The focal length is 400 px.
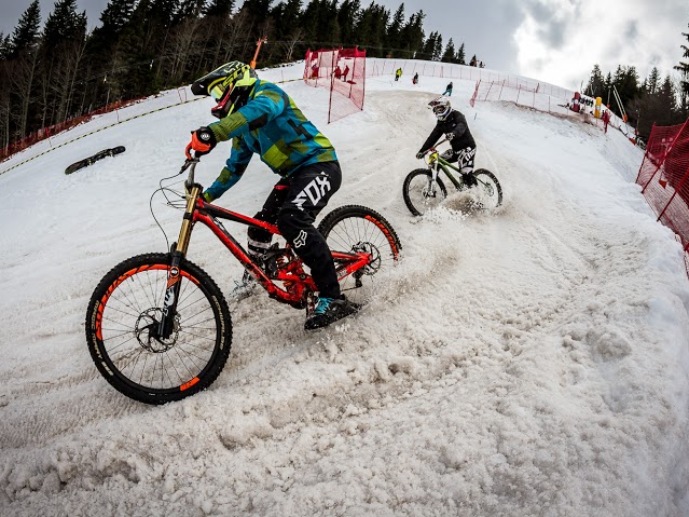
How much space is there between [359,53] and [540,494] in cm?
1755

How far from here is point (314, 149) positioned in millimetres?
3763

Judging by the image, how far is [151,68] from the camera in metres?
46.4

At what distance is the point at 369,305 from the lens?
417 cm

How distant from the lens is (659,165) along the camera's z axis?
1168cm

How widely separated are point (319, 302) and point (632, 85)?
8868cm

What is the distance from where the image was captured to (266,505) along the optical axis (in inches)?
86.7

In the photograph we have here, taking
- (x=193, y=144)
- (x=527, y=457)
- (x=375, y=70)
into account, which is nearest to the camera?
(x=527, y=457)

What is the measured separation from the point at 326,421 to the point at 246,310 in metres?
1.79

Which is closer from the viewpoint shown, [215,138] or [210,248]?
[215,138]

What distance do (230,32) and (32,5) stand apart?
28.3 m

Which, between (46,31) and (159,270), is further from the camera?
(46,31)

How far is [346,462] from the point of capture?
243 centimetres

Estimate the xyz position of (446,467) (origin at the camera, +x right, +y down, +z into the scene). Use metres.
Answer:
(0.59, 1.21, 2.30)

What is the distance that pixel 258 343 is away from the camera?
371 cm

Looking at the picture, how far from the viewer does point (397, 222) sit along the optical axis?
6.53 meters

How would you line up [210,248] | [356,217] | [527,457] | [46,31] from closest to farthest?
[527,457], [356,217], [210,248], [46,31]

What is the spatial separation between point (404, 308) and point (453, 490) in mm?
2138

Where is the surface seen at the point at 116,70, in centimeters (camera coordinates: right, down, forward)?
(-2477, -2041, 4265)

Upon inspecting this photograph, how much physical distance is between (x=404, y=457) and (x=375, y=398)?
2.17 ft

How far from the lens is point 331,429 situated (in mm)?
2766

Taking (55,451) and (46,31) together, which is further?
(46,31)

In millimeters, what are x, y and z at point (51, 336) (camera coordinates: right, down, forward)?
(-2990, 792, 3982)
